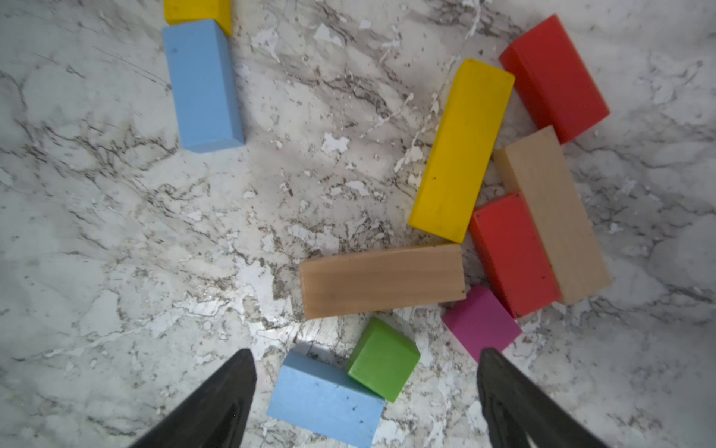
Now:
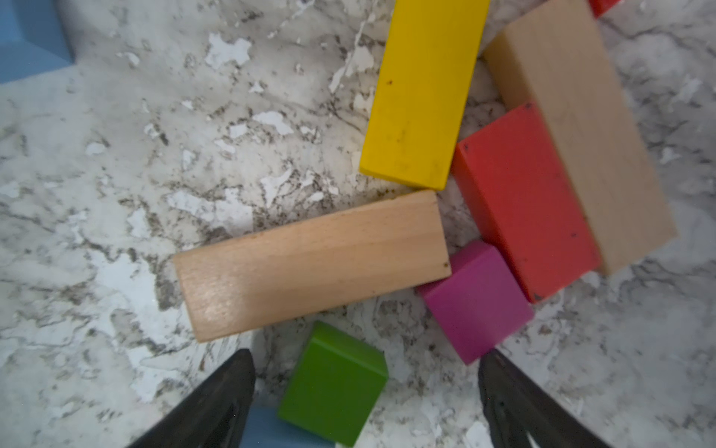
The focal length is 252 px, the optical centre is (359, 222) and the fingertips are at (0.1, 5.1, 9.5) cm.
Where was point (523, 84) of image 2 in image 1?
[515, 181]
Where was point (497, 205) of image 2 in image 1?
[495, 253]
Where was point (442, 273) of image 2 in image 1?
[460, 297]
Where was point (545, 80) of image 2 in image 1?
[528, 180]
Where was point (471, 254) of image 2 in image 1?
[480, 291]
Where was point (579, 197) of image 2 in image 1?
[547, 253]
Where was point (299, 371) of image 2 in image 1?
[360, 348]
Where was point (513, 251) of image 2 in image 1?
[503, 283]
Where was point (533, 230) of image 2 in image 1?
[517, 271]
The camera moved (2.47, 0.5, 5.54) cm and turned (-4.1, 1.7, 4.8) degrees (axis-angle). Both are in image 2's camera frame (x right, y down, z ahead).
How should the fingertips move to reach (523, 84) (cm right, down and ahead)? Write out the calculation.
Same point in image 1: (515, 181)
Lens distortion: small
Corrected for the turn = (515, 181) rotated by (4.1, -1.7, -4.8) degrees = (503, 150)
Disparity in y = 150 − 84 = 66 px
Pixels from centre = 150 − 222 = -72 px
Depth = (focal length × move down − pixels from centre × move ahead) ÷ disparity = (252 × 0.5 − (-72) × 5.54) ÷ 66 = (126 − (-398.88)) ÷ 66 = 524.88 ÷ 66 = 8.0 cm
Right of the camera ≈ 5.2 cm
Down from the camera ≈ -4.1 cm
Offset = (right, down, depth) − fingertips = (5.2, -4.1, 8.0) − (0.1, 5.1, 9.5) = (5.1, -9.2, -1.5) cm
Is that point where the fingertips would close? no
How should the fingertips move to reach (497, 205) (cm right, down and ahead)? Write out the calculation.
Same point in image 1: (495, 253)
Lens distortion: small, but non-square pixels can throw off triangulation
Depth ≈ 8.5 cm
Right of the camera = (x − centre x) × depth ÷ focal length = (497 − 359) × 8.5 ÷ 252 = 4.7 cm
Down from the camera = (y − centre y) × depth ÷ focal length = (205 − 222) × 8.5 ÷ 252 = -0.6 cm
Offset = (right, down, depth) − fingertips = (4.7, -0.6, 8.5) − (0.1, 5.1, 9.5) = (4.6, -5.7, -1.0) cm
Is that point where the fingertips would close? no
